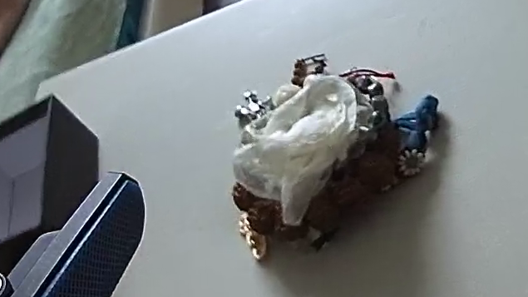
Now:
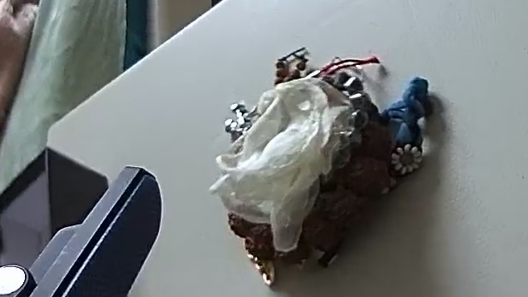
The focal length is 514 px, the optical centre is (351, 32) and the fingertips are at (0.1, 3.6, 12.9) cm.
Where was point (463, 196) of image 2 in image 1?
[458, 203]
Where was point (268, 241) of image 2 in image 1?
[273, 214]
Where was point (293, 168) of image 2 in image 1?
[314, 149]
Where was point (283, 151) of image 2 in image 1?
[312, 130]
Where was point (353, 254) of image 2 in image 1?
[346, 241]
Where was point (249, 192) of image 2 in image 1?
[268, 164]
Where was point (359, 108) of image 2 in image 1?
[379, 109]
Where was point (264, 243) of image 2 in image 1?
[267, 216]
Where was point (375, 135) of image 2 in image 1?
[388, 135]
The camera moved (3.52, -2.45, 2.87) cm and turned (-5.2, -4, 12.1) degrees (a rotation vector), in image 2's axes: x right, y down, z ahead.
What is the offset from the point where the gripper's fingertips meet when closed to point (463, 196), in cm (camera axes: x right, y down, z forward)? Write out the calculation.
Match in image 1: (458, 203)
Lens distortion: large, but it has little effect on this depth
Without the rotation = (458, 203) rotated by (5.2, 4, -12.1) degrees = (522, 126)
Parallax in y = 126 - 196 = -70 px
Pixels from centre = 126 - 32 = 94 px
Depth = (focal length * move down - pixels from centre * move ahead) / parallax = (514 * (-2.45) - 94 * 2.87) / (-70) = (-1259.3 - 269.78) / (-70) = -1529.08 / (-70) = 21.8 cm
Right of the camera ~ 5.0 cm
Down from the camera ~ 7.4 cm
From the fingertips = (right, down, depth) - fingertips = (5.0, 7.4, 21.8) - (0.1, 3.6, 12.9) = (4.9, 3.8, 8.9) cm
Between the fingers? no
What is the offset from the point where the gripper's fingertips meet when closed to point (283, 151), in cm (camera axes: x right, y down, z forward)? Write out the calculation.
Match in image 1: (312, 130)
Lens distortion: small
Without the rotation = (312, 130) rotated by (5.2, 4, -12.1) degrees = (364, 85)
Parallax in x = 364 - 283 = 81 px
Pixels from centre = 364 - 351 = 13 px
Depth = (focal length * move right - pixels from centre * move ahead) / parallax = (514 * 3.52 - 13 * 2.87) / 81 = (1809.28 - 37.31) / 81 = 1771.97 / 81 = 21.9 cm
Right of the camera ~ -3.0 cm
Down from the camera ~ 5.2 cm
From the fingertips = (right, down, depth) - fingertips = (-3.0, 5.2, 21.9) - (0.1, 3.6, 12.9) = (-3.1, 1.6, 9.0) cm
Between the fingers? no
